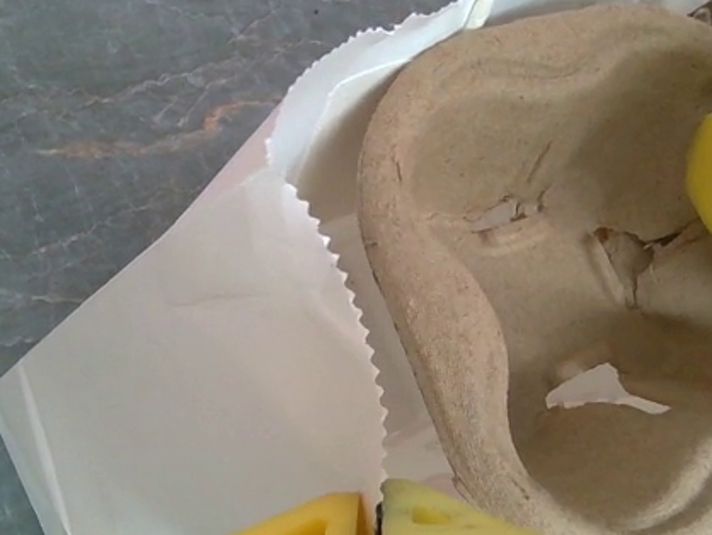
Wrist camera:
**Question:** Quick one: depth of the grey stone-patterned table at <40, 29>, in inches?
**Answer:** Roughly 14.6 in from the viewpoint.

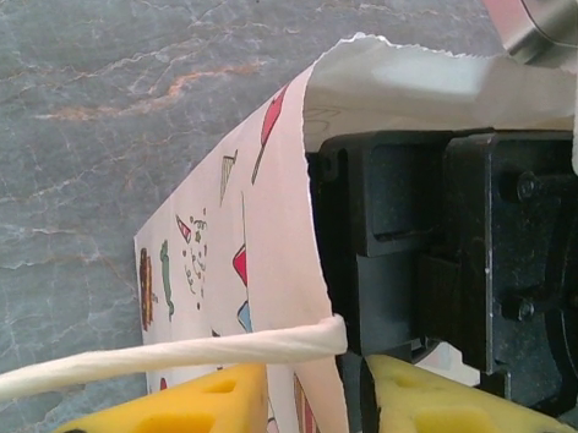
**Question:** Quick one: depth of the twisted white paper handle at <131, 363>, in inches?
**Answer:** Roughly 3.3 in from the viewpoint.

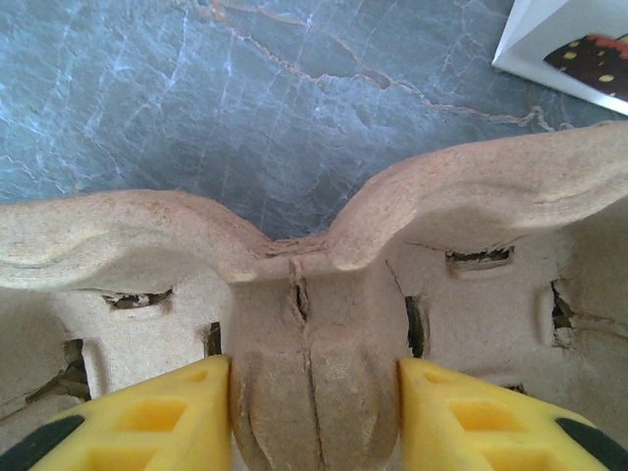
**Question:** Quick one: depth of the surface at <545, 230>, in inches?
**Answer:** Roughly 3.3 in from the viewpoint.

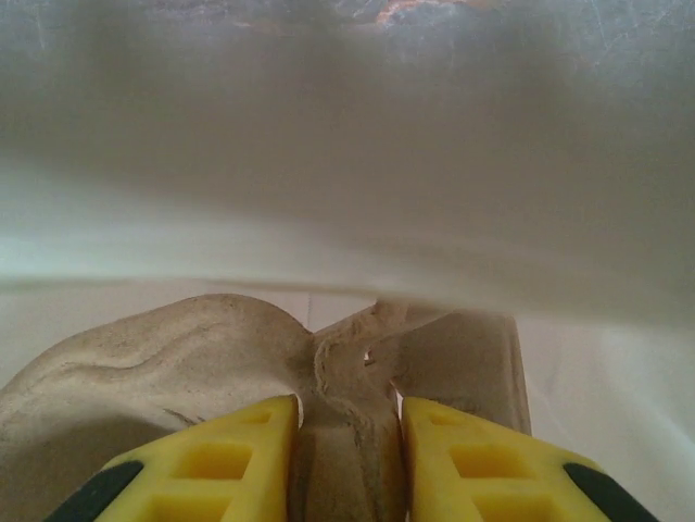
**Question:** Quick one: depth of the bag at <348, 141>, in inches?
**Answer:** Roughly 11.0 in from the viewpoint.

